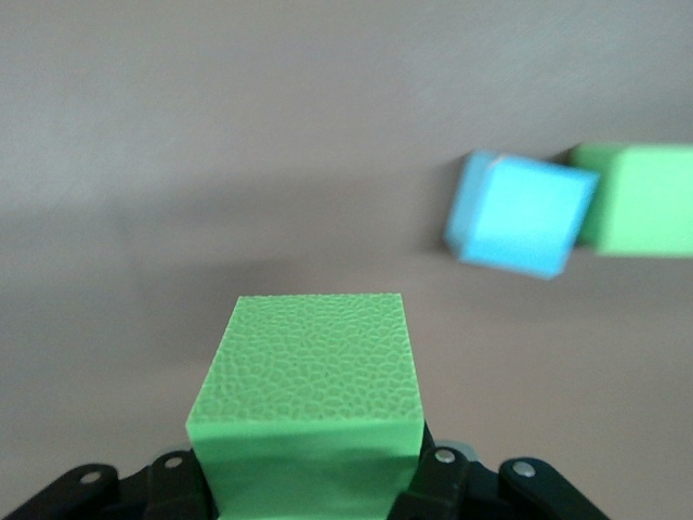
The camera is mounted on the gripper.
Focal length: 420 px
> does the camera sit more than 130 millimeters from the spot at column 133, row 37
Yes
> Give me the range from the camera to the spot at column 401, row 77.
27.8 centimeters
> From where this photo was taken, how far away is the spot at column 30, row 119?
30.0 centimeters
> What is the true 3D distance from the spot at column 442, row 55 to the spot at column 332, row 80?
7.3 centimeters
